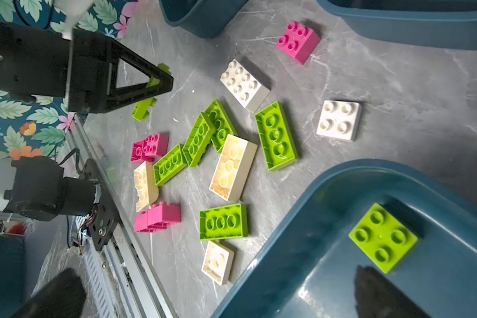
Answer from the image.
Prompt: Would pushing the square green brick located at <379, 233> to the left, as seen from the camera, move it toward the pink brick located at <300, 40>?
Response: yes

Prompt: If a reach ended at the pink brick located at <300, 40> instead of the square green brick located at <379, 233>, which way must the arm go to fix it, left or right?
Response: right

